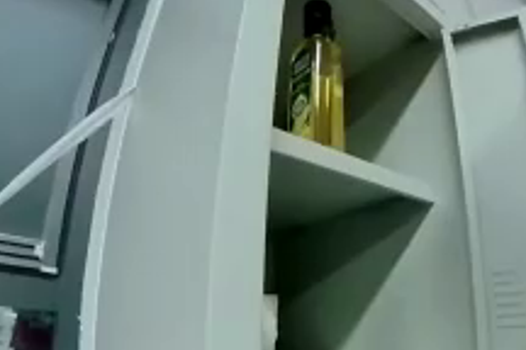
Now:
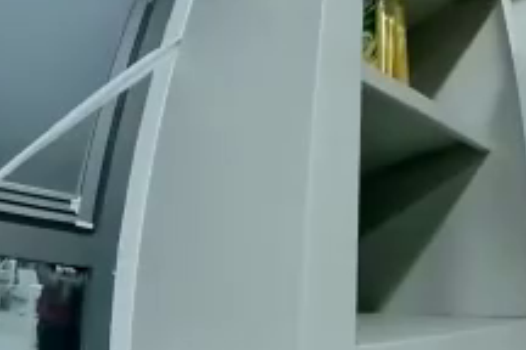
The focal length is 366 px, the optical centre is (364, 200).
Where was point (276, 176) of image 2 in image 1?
[185, 276]
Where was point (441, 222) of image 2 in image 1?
[389, 272]
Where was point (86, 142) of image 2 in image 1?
[49, 187]
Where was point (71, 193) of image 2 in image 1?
[36, 238]
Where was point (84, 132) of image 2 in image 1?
[47, 178]
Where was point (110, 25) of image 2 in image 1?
[72, 66]
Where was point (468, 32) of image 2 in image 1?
[413, 81]
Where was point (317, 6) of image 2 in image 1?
[221, 103]
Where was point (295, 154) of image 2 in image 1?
[198, 260]
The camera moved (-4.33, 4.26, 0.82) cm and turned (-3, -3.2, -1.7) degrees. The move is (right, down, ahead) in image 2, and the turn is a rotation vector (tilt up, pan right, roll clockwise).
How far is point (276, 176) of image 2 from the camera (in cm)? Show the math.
Match in image 1: (185, 276)
Lens distortion: too large to triangulate
Estimated depth ≈ 18.9 cm
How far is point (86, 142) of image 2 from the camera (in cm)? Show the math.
Match in image 1: (49, 187)
Lens distortion: too large to triangulate
Estimated depth ≈ 69.9 cm
